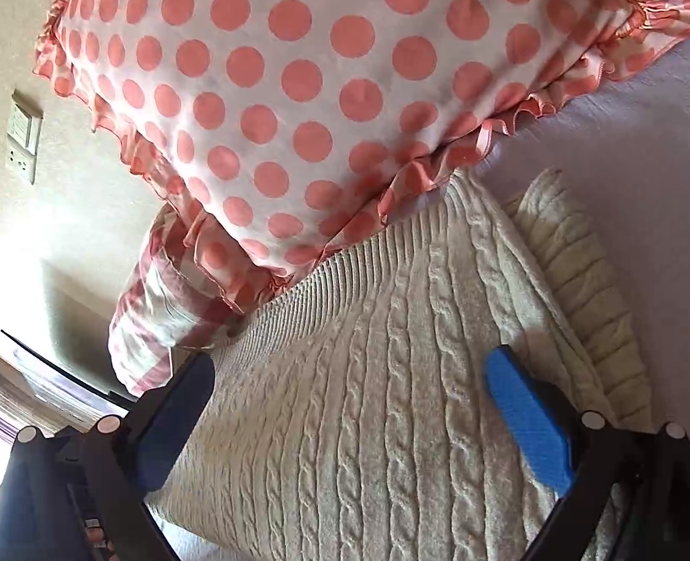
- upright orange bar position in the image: Not in view.
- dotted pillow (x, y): column 296, row 62
